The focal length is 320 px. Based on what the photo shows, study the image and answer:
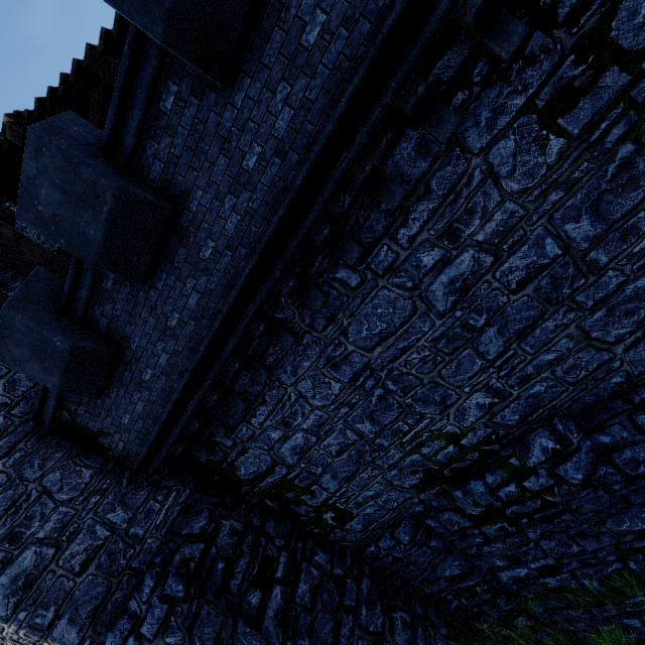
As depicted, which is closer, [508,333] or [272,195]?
[272,195]

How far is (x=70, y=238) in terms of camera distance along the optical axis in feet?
14.8

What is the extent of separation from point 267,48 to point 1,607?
31.4 ft

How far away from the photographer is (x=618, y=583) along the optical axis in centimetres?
643

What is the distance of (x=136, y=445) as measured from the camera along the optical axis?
7312 mm

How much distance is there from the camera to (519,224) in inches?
182

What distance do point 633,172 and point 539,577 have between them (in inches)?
328

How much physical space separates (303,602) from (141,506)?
4339mm

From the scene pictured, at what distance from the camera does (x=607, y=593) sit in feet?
21.2

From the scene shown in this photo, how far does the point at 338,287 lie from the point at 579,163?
12.0 ft

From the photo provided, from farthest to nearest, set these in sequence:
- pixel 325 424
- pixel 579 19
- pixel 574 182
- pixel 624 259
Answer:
1. pixel 325 424
2. pixel 624 259
3. pixel 574 182
4. pixel 579 19

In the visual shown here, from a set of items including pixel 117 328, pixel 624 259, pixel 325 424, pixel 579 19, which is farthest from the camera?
pixel 325 424

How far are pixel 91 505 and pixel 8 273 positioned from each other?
23.9 ft

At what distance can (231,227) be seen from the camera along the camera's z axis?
468 cm

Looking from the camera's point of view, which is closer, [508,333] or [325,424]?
[508,333]

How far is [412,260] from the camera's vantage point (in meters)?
5.06

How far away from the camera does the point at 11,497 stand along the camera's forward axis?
6.42 metres

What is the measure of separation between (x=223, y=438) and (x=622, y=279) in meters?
8.06

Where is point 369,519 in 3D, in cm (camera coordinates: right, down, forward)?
(120, 505, 827)

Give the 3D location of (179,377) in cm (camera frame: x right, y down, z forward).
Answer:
(-273, 105, 617)

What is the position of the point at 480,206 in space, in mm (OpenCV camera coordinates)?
(2241, -1654, 4582)

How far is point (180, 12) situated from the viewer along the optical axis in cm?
325

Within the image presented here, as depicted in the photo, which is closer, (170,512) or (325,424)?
(325,424)
